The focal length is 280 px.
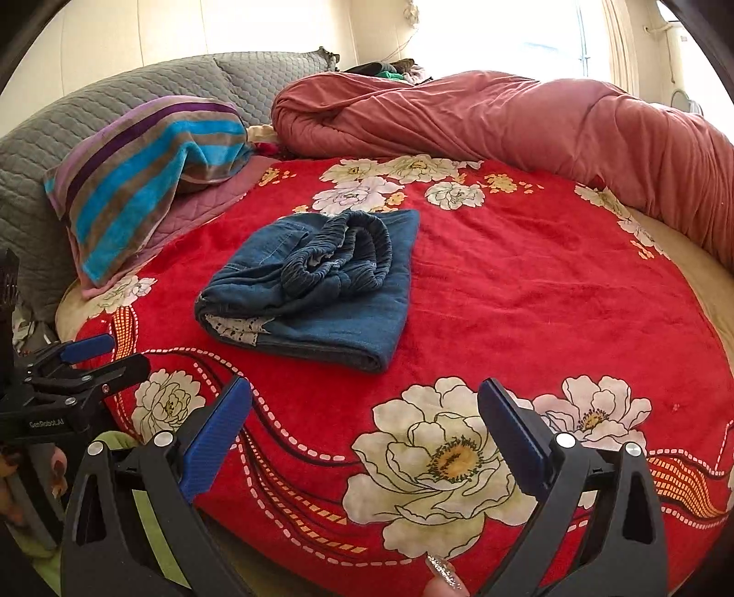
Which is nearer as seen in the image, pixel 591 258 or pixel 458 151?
pixel 591 258

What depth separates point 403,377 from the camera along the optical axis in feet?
0.629

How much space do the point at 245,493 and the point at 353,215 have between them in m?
0.253

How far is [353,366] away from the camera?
0.658ft

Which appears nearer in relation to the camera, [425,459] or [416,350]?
[425,459]

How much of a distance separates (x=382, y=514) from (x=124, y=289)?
511 mm

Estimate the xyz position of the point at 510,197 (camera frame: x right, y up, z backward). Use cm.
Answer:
(24.9, 17.7, -41.4)

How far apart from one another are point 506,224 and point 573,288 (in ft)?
0.505

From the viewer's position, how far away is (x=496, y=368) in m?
0.186

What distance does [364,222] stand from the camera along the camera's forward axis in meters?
0.274

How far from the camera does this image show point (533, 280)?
258 mm

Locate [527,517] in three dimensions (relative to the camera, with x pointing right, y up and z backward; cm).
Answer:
(9.1, -12.1, -10.2)

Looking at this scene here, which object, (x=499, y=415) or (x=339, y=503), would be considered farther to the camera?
(x=339, y=503)

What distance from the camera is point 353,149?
0.687 meters

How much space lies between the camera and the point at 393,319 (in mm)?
218

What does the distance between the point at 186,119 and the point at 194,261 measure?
0.429 metres

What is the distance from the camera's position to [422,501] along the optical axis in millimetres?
126

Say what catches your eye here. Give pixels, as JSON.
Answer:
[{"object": "grey quilted headboard", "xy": [115, 106]}]
